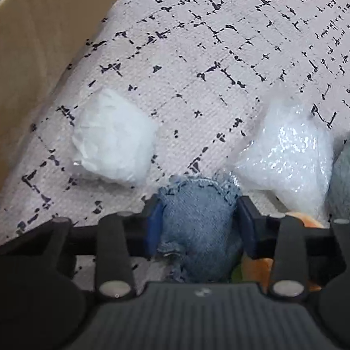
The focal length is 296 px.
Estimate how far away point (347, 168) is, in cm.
18.0
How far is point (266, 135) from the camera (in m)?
0.182
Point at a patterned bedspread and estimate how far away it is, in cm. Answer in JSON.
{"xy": [245, 6], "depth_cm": 24.9}
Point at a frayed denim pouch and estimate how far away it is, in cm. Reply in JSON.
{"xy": [201, 225], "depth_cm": 13.3}
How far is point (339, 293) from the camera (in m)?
0.054
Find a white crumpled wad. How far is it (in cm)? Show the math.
Location: (114, 141)
Endpoints: (104, 181), (123, 96)
Size in pixels = √((123 − 104)² + (181 − 96)²) = 87 px
True size ≈ 4.4 cm
Depth = focal length × true size / size in pixels = 296 × 4.4 / 87 = 15.0 cm
